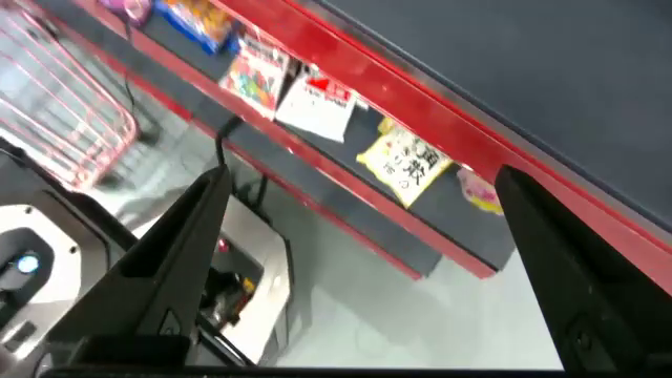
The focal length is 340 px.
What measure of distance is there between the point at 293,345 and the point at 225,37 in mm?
911

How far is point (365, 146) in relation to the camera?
25.78 inches

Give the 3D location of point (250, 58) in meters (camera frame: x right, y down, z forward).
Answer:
(-0.163, -0.250, 0.653)

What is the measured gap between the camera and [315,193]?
1.04 meters

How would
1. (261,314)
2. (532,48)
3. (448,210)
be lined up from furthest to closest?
(261,314) > (448,210) > (532,48)

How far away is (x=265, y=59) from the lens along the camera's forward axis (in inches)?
25.44

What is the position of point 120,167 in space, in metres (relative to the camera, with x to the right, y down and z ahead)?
(-0.746, -0.080, 1.188)

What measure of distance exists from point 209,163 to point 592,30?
110.8 centimetres

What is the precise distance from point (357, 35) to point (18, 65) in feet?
4.73

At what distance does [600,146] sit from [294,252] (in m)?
0.95

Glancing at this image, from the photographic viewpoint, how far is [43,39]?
115.7cm

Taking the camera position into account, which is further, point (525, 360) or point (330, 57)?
point (525, 360)

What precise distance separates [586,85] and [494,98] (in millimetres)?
66

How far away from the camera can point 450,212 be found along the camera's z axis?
2.115 feet

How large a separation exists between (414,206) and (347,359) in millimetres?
693

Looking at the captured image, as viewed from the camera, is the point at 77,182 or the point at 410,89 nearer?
the point at 410,89

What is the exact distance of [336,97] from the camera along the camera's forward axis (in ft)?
2.08

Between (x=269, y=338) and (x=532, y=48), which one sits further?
(x=269, y=338)

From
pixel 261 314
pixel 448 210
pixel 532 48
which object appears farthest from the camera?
pixel 261 314

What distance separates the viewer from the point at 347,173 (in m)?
0.66

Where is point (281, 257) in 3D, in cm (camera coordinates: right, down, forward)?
(-15.3, 19.0, 97.6)

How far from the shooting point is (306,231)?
110.5 centimetres

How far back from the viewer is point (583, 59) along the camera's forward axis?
0.784ft
